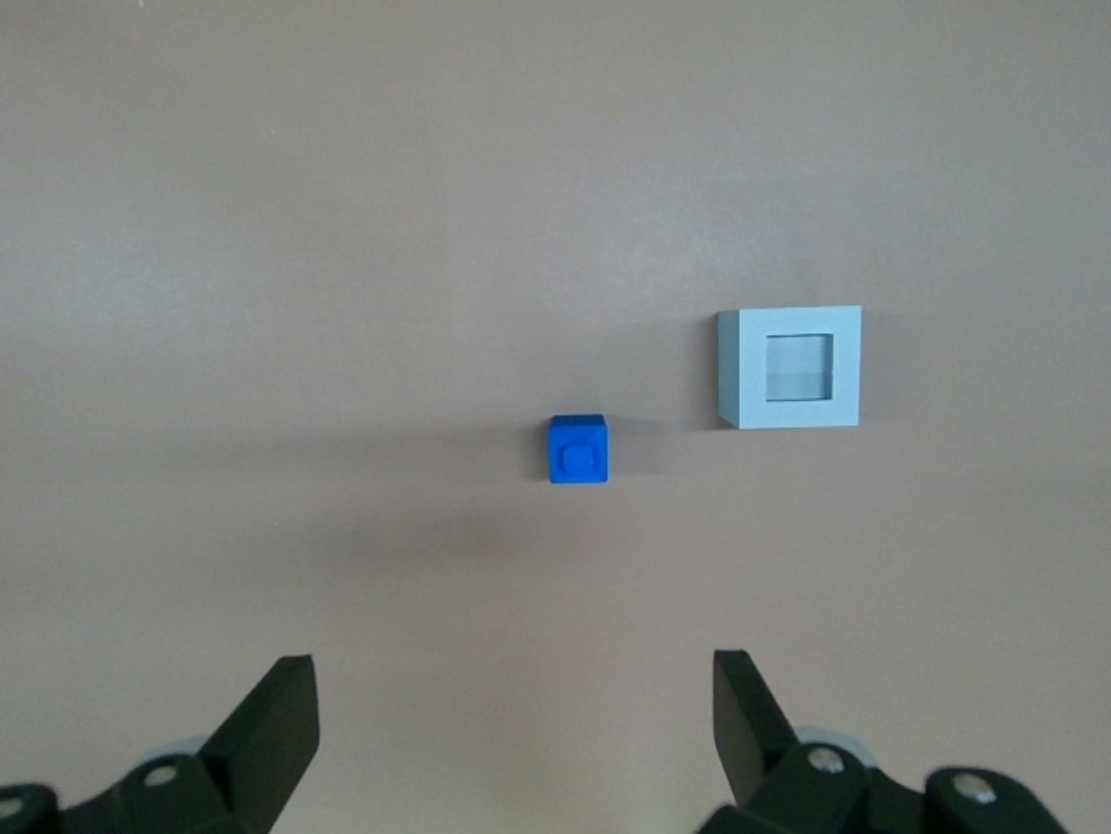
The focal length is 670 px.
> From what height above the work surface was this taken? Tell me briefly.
The camera is at 584 mm.
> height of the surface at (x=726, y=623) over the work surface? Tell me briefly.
It's 0 mm up.
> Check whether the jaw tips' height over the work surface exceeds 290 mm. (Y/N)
Y.
